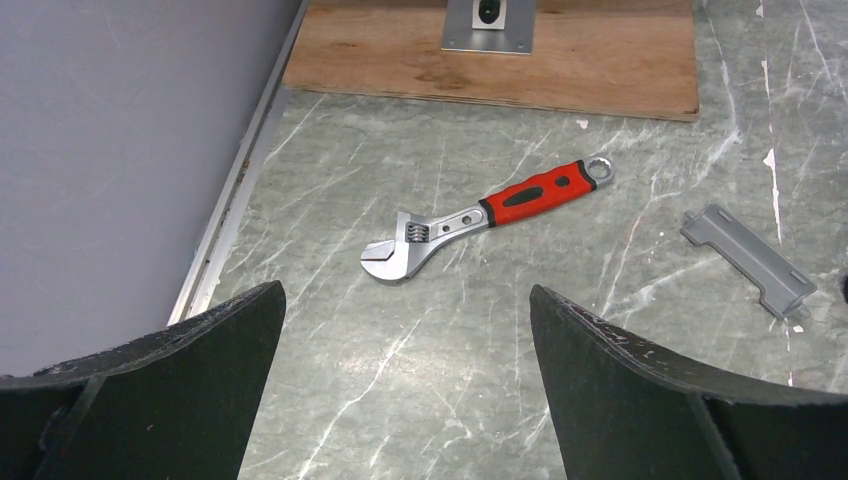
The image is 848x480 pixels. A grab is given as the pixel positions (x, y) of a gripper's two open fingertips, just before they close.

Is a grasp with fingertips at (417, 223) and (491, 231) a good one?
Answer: No

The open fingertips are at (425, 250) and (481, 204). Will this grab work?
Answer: No

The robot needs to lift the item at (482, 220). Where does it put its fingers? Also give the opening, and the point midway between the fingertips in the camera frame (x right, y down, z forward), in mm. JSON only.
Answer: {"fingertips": [[478, 194], [504, 238]], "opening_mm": 52, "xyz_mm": [65, -25, 411]}

